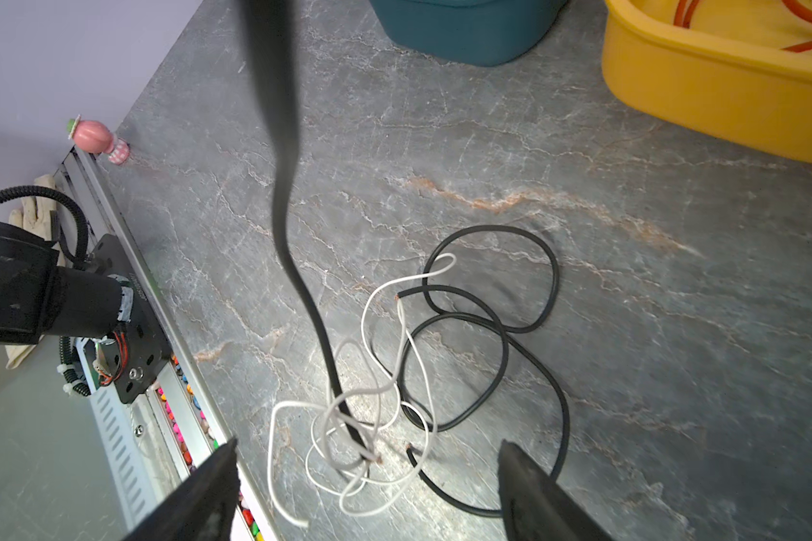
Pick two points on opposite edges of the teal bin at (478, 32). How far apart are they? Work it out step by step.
Physical size ≈ 11.9 cm
Edge pixels: (386, 33), (545, 33)
Size in the image = 545 - 386 = 159 px
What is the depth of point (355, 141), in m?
0.280
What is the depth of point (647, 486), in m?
0.158
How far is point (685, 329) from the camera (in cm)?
16.5
